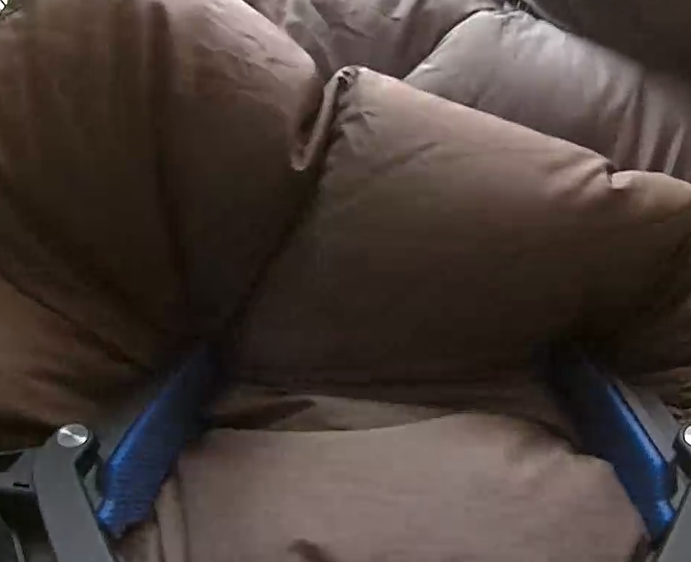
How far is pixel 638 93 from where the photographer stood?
128mm

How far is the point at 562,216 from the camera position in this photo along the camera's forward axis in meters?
0.080

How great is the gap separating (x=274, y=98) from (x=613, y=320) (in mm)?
90

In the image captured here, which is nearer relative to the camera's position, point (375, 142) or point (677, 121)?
point (375, 142)

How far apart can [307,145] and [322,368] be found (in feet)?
0.155

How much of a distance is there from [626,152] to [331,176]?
97 mm

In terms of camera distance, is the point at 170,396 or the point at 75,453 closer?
the point at 75,453

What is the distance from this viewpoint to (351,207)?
0.087m

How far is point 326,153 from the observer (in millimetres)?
89

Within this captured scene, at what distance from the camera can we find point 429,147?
0.277 ft

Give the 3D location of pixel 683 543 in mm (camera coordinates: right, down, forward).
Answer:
(43, 37, 40)

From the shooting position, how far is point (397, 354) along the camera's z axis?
0.311 feet

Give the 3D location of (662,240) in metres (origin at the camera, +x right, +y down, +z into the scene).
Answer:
(0.068, -0.007, 0.081)

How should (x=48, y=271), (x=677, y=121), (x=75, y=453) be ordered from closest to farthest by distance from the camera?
1. (x=75, y=453)
2. (x=48, y=271)
3. (x=677, y=121)

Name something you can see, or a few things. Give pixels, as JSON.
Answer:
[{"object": "large brown puffer coat", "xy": [397, 224]}]

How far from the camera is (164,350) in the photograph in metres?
0.101

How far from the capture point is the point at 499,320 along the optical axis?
0.296ft

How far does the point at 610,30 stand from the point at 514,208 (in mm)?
135
